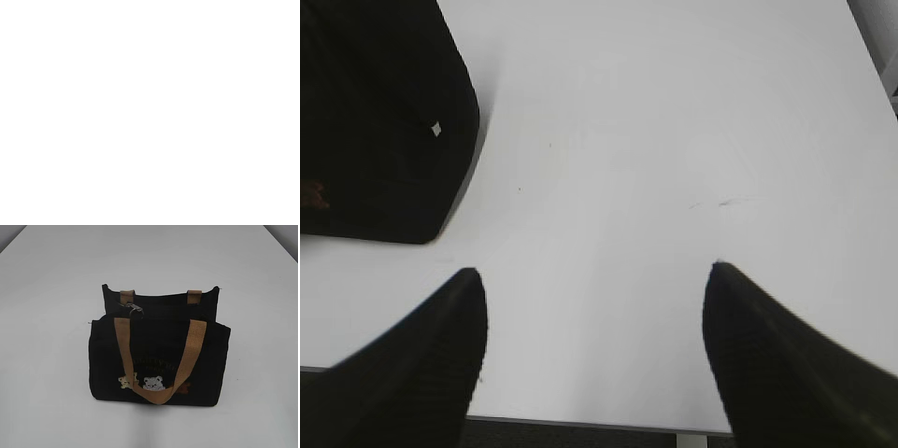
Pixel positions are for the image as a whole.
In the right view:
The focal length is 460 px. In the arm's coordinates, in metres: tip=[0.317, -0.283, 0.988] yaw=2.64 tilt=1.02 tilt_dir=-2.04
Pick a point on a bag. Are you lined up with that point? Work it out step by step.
Bag: pixel (385, 112)
Spot straight below the gripper: (605, 431)
Error right in the picture ≈ -0.148 m
Error up in the picture ≈ 0.188 m
Picture right, in the arm's axes = (cos(yaw), sin(yaw)) = (cos(2.64), sin(2.64)) = (-0.877, 0.481)
Picture up, in the arm's axes = (-sin(yaw), cos(yaw)) = (-0.481, -0.877)
Move = error right · picture right + error up · picture up = -0.148 · (-0.877, 0.481) + 0.188 · (-0.481, -0.877) = (0.039, -0.236) m
New position = tip + move = (0.317, -0.283) + (0.039, -0.236) = (0.356, -0.519) m
Distance to move = √(0.039² + (-0.236)²) = 0.239 m
Lined up (within 0.02 m)? 0.239 ≥ 0.02, so no
